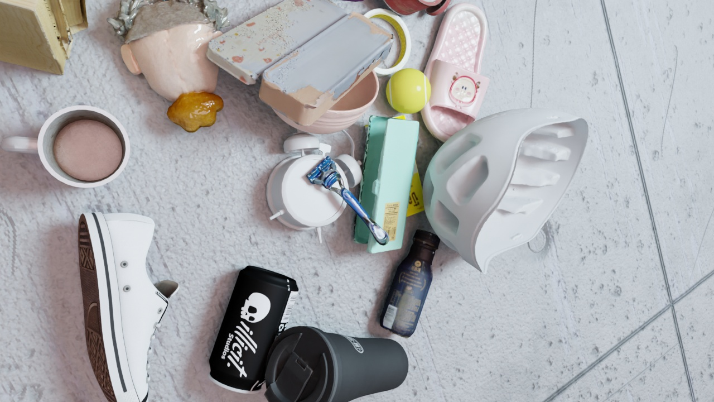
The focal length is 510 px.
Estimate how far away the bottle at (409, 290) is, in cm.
77.4
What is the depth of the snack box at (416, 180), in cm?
76.8
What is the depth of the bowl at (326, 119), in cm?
66.6
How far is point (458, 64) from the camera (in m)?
0.762
